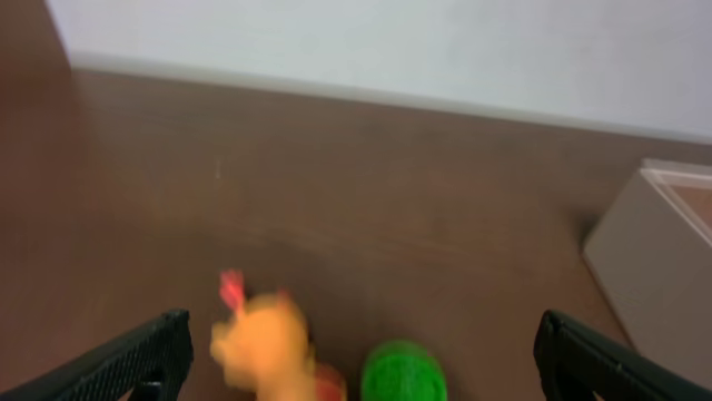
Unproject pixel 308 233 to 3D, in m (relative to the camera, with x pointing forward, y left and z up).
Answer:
(0.335, 0.046, -0.030)

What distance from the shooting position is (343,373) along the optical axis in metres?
0.238

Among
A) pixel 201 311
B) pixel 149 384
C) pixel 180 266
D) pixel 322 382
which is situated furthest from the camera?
pixel 180 266

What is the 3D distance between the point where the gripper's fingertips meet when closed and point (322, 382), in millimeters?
113

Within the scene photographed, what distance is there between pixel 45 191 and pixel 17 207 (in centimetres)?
2.7

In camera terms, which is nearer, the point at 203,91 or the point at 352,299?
the point at 352,299

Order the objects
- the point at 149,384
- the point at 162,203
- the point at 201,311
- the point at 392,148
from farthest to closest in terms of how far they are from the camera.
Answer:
1. the point at 392,148
2. the point at 162,203
3. the point at 201,311
4. the point at 149,384

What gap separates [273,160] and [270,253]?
143 millimetres

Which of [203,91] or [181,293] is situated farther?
[203,91]

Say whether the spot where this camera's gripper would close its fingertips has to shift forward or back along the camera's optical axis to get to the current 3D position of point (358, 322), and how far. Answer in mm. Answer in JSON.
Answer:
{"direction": "forward", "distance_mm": 174}

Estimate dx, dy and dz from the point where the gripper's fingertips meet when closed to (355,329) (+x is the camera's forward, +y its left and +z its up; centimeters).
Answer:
(16.9, 0.2, -6.0)

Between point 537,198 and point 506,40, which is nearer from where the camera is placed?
point 537,198

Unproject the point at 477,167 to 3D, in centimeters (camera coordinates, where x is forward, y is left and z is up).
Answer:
(45.1, -14.8, 4.2)

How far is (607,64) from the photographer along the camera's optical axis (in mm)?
528

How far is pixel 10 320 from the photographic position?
24.4cm

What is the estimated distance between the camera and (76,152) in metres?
0.397

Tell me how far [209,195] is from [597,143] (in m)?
0.541

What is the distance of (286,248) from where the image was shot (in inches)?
12.50

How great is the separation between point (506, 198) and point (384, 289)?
0.644 ft

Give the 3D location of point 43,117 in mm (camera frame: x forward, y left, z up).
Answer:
(445, 392, 104)

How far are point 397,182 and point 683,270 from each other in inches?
9.93

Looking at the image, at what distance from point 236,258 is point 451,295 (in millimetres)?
181

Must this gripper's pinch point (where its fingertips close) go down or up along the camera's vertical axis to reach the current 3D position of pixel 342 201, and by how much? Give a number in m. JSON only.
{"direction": "up", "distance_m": 0.034}

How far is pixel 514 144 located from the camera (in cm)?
50.6

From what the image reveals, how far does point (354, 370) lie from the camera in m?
0.241

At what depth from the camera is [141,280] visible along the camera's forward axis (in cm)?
27.8

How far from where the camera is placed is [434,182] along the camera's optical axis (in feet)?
1.365
